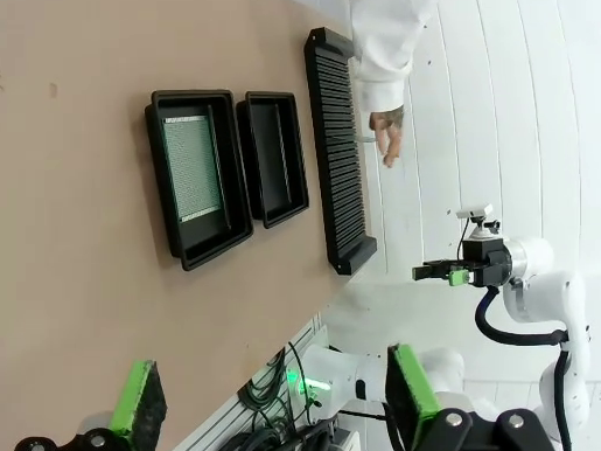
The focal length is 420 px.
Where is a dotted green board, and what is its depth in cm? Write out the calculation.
Location: (187, 134)
Endpoints: (184, 117), (202, 215)
Size in the image = √((202 - 184)² + (215 - 117)²) = 100 px
True size ≈ 11.8 cm
Depth = focal length · true size / size in the image = 420 · 11.8 / 100 = 49.6 cm
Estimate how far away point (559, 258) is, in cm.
162.9
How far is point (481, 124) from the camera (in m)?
1.71
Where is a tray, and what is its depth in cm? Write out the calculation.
Location: (267, 115)
Endpoints: (264, 92), (282, 221)
Size in the image = √((282 - 264)² + (221 - 92)²) = 130 px
True size ≈ 18.8 cm
Depth = focal length · true size / size in the image = 420 · 18.8 / 130 = 60.7 cm
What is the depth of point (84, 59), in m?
0.34
